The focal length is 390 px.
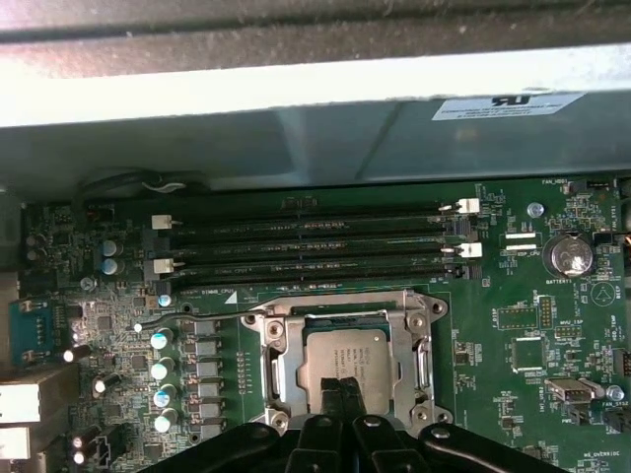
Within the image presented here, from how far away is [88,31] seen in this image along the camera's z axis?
0.05 meters

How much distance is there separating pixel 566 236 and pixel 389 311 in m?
0.10

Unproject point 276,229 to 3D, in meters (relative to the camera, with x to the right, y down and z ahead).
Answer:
(-0.020, -0.006, 0.195)

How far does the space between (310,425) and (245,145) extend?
0.09 m

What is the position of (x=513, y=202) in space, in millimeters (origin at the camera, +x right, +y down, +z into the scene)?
(100, -20, 197)

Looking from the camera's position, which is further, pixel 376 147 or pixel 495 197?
pixel 495 197

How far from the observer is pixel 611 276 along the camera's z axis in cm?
19.6

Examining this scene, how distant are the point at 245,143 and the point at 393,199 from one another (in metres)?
0.09

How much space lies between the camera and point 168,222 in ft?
0.59

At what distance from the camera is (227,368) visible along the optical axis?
0.20 m

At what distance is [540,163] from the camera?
168 mm

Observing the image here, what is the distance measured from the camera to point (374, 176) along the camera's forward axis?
0.17 m

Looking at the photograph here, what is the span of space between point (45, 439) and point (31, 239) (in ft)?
0.32

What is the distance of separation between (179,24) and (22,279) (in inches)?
7.11

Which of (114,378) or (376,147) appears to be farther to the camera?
(114,378)

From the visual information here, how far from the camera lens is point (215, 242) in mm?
195

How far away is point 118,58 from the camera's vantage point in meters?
0.05

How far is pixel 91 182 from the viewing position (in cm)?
15.5

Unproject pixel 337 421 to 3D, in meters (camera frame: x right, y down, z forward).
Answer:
(0.006, 0.048, 0.104)

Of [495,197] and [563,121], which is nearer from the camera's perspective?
[563,121]

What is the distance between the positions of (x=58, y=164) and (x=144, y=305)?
86 mm
